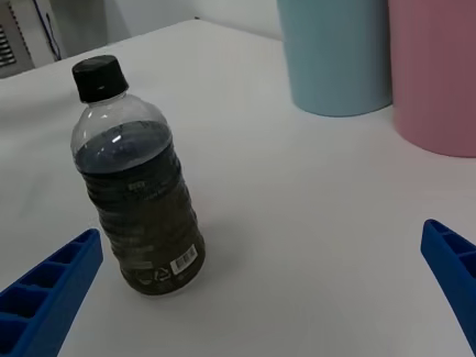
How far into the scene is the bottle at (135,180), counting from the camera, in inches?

Depth: 11.2 in.

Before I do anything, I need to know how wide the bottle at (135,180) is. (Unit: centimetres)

6.5 cm wide.

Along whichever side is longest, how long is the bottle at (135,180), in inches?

Somewhere around 7.3 in.

